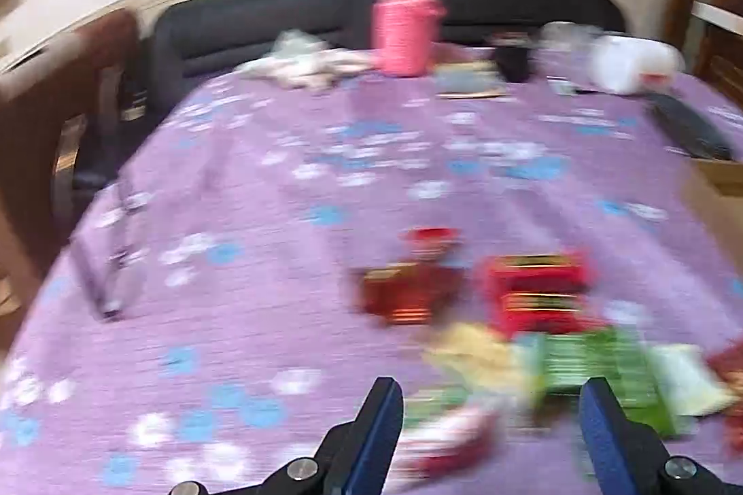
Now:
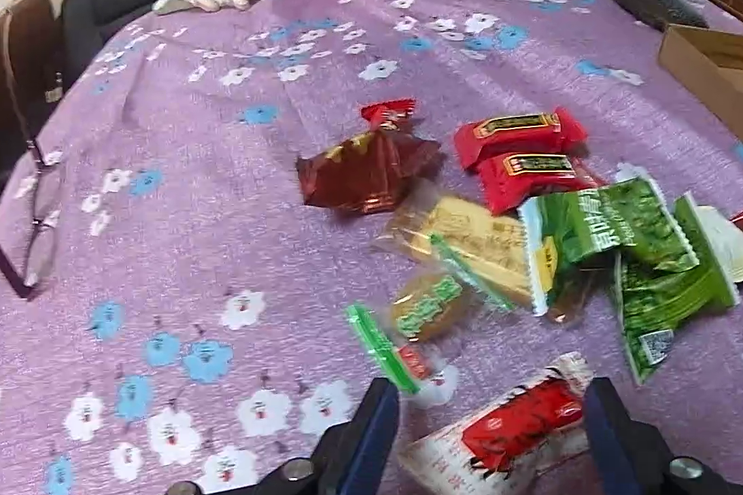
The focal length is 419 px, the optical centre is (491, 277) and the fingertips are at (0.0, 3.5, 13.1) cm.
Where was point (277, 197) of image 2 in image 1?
[334, 295]
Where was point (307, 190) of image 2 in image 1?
[358, 295]
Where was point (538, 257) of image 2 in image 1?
[528, 381]
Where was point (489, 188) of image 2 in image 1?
[503, 317]
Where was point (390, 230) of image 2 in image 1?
[421, 341]
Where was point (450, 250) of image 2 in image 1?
[463, 367]
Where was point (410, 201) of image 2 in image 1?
[440, 322]
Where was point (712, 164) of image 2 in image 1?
[701, 304]
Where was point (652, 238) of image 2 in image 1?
[624, 376]
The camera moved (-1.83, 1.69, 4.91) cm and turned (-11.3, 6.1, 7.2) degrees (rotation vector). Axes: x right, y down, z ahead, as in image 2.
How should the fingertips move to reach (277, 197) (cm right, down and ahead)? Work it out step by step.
Same point in image 1: (334, 295)
Lens distortion: too large to triangulate
Estimated depth: about 18.5 cm
Right of the camera: about -10.6 cm
Down from the camera: about -4.0 cm
Offset = (right, down, depth) - fingertips = (-10.6, -4.0, 18.5) - (0.0, 3.5, 13.1) = (-10.6, -7.5, 5.4) cm
Between the fingers? no
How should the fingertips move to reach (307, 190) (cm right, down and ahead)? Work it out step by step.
Same point in image 1: (358, 295)
Lens distortion: too large to triangulate
Estimated depth: about 15.7 cm
Right of the camera: about -7.5 cm
Down from the camera: about -3.6 cm
Offset = (right, down, depth) - fingertips = (-7.5, -3.6, 15.7) - (0.0, 3.5, 13.1) = (-7.5, -7.1, 2.6) cm
Between the fingers? no
